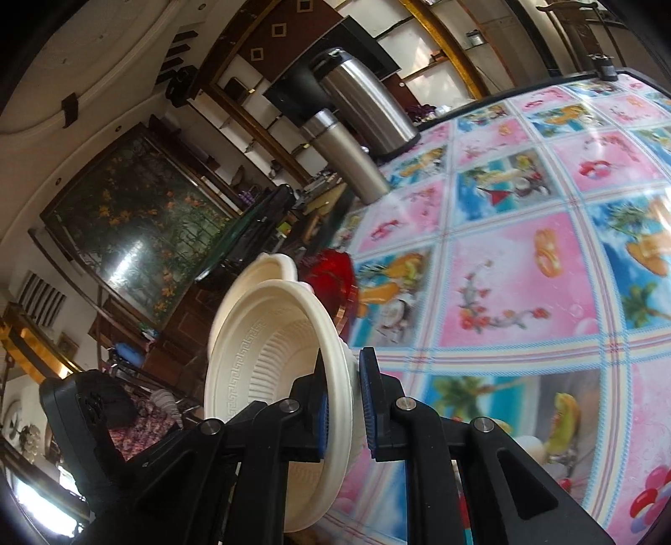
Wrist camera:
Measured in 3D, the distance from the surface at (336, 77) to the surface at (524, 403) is 0.627m.
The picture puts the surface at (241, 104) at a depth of 2.325m.
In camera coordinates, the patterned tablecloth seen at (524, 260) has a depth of 0.174m.
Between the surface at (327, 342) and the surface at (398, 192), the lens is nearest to the surface at (327, 342).
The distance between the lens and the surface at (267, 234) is 1.808m.
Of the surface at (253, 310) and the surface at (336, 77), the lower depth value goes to the surface at (253, 310).
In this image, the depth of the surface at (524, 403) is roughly 0.115m.
